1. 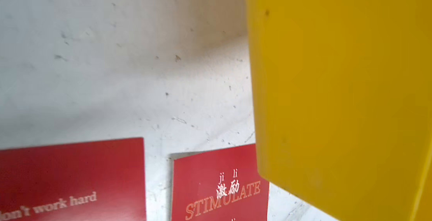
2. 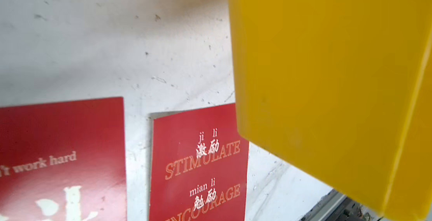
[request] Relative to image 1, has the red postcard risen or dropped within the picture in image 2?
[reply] risen
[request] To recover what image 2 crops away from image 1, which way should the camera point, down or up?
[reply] up
